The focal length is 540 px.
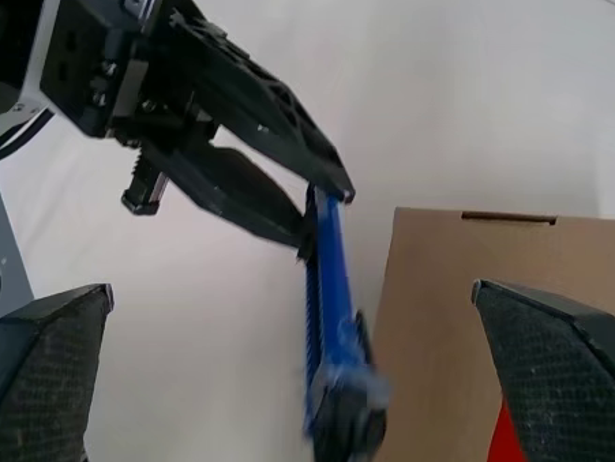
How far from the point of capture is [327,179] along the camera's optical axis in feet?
0.517

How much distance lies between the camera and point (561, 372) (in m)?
0.077

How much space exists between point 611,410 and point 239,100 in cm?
12.4

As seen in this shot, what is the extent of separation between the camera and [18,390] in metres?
0.061

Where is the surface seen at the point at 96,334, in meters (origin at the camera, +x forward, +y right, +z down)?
(0.093, -0.038, 0.018)

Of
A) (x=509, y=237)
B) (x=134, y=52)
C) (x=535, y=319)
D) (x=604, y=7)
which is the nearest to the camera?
(x=535, y=319)

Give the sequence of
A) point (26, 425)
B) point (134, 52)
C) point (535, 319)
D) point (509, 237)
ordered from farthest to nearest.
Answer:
point (509, 237), point (134, 52), point (535, 319), point (26, 425)

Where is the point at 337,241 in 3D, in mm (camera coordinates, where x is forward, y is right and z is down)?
(156, 8, 3)

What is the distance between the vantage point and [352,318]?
0.425 feet

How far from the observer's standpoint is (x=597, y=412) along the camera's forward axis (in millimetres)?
69

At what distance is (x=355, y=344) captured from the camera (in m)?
0.119

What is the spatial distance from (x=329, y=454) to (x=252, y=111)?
9.8 centimetres

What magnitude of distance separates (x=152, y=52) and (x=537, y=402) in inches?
5.32

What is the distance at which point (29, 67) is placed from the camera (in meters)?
0.147

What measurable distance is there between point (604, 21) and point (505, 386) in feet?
0.997

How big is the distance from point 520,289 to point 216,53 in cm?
11.2

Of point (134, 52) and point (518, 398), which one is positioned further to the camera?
point (134, 52)

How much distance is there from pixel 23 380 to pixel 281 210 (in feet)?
0.357

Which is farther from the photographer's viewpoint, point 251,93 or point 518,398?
point 251,93

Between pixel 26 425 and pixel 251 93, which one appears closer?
pixel 26 425

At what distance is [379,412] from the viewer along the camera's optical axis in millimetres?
103

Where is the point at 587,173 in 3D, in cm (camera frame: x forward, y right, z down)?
(27.8, 13.9, -2.8)

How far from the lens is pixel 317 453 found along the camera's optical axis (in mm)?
107
